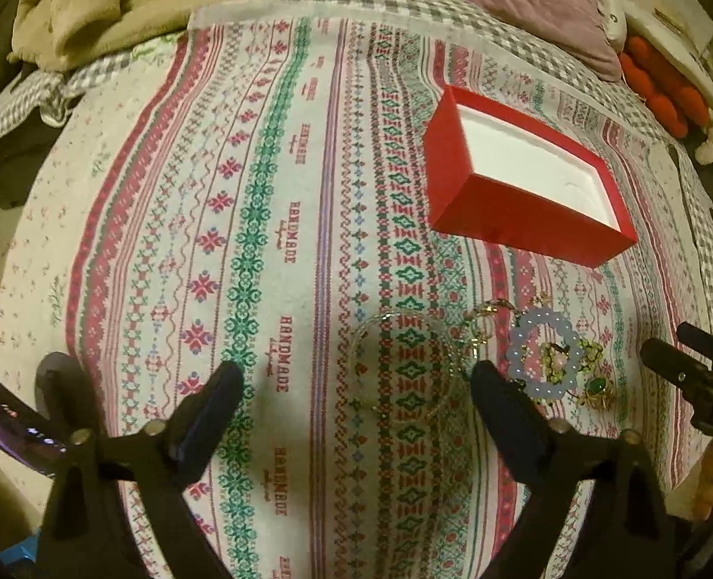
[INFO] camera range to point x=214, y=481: 121 mm
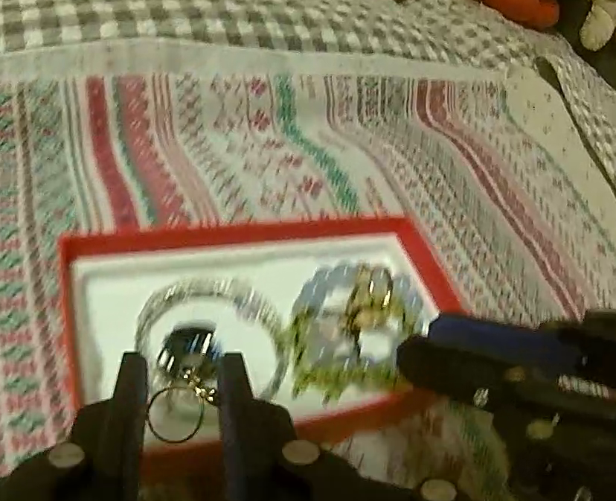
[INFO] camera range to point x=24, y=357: 173 mm
